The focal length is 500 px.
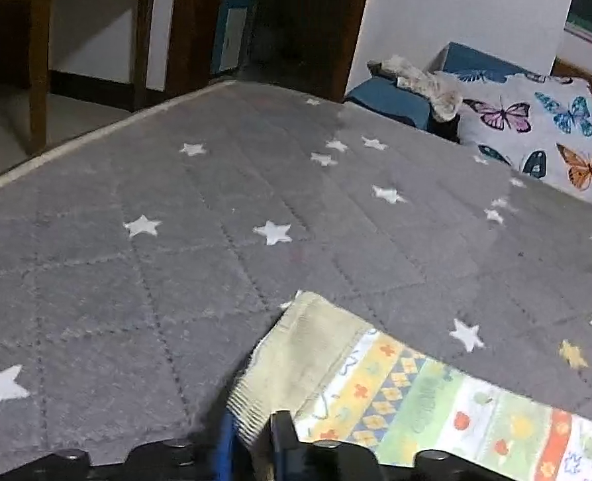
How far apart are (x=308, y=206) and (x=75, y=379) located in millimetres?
206

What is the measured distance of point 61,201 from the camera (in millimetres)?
292

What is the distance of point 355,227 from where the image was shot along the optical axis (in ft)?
1.086

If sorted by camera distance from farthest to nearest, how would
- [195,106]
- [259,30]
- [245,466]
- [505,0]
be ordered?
[259,30] > [505,0] > [195,106] > [245,466]

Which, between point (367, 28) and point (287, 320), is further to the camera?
point (367, 28)

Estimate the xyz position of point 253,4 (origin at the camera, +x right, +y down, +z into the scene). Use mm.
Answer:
(-260, -1667, 3182)

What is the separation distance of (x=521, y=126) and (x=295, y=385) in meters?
1.461

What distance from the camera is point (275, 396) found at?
7.24 inches

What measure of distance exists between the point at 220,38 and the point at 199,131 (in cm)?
283.0

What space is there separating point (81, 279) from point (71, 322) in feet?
0.106

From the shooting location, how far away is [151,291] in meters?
0.235

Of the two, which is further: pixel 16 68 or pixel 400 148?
pixel 16 68

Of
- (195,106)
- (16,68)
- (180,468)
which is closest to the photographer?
(180,468)

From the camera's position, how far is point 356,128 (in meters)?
0.528

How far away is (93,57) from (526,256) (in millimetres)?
2538

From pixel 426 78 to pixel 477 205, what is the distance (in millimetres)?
1171

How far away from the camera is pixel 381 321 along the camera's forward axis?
0.250 m

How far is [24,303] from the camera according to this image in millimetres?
209

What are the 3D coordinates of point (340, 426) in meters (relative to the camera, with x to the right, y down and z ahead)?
(0.018, 0.071, 0.180)

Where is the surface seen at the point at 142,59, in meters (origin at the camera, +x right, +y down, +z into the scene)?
(-0.737, -0.913, 2.254)

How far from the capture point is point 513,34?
1.694 metres

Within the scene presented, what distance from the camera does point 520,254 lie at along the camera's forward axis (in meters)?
0.356

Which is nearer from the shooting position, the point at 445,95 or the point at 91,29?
the point at 445,95
